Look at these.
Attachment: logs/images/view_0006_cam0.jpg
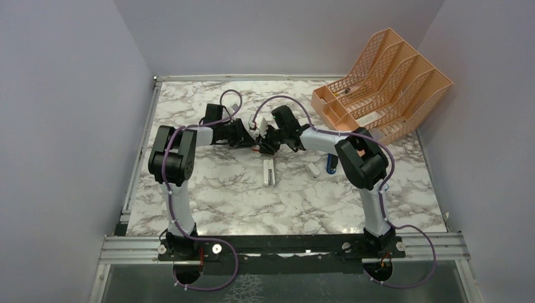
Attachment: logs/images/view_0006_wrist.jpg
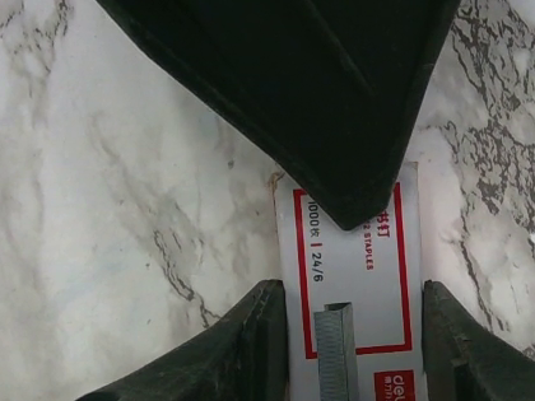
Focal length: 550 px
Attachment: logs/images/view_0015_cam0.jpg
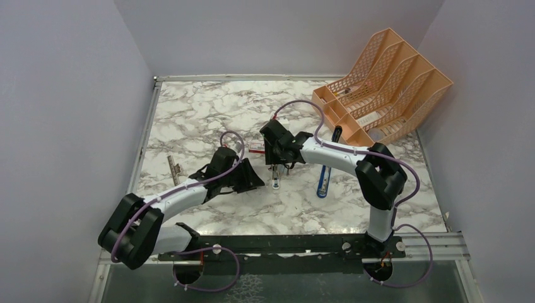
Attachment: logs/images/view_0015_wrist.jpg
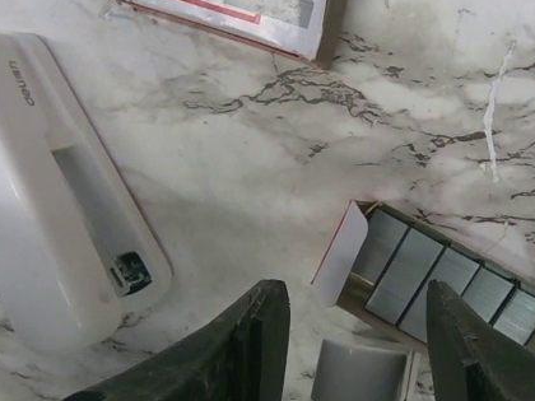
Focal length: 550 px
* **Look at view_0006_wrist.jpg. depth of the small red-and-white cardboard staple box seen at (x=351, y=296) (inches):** 5.5
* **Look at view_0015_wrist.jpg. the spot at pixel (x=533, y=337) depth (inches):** 6.6
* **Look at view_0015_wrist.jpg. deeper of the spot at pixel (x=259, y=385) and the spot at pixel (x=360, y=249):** spot at pixel (x=360, y=249)
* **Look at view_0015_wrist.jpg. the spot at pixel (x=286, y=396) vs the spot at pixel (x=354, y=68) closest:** spot at pixel (x=354, y=68)
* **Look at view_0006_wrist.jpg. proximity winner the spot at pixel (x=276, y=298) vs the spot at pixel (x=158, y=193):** spot at pixel (x=276, y=298)
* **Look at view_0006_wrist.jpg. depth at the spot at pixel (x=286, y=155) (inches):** 4.5
